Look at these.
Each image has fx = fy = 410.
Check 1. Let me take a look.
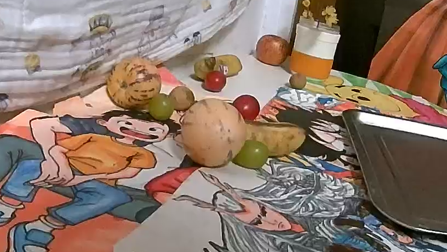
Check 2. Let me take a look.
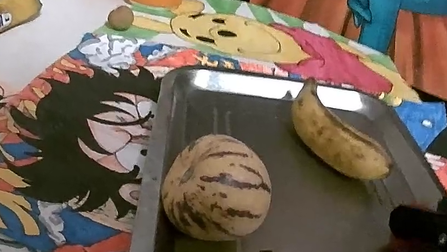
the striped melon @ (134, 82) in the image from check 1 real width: 0.058 metres
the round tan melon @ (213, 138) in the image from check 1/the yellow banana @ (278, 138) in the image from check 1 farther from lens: the yellow banana
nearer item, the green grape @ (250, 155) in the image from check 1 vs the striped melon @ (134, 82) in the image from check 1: the green grape
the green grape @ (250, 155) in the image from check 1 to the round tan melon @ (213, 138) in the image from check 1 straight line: 0.044 metres
